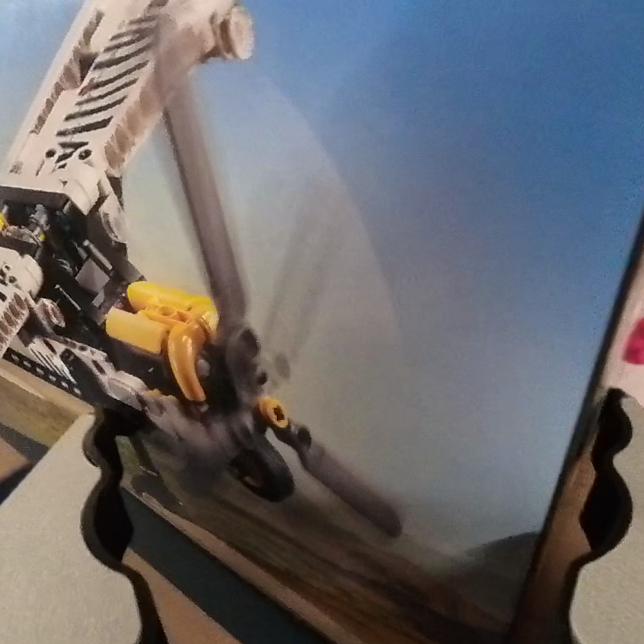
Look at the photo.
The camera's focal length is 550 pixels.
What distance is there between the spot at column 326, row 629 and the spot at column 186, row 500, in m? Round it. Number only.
0.05
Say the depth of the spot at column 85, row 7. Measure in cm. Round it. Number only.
10
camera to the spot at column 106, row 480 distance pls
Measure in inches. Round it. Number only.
4
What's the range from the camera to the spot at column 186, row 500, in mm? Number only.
152
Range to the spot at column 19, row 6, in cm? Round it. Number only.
11
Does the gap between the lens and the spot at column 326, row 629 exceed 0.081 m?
yes
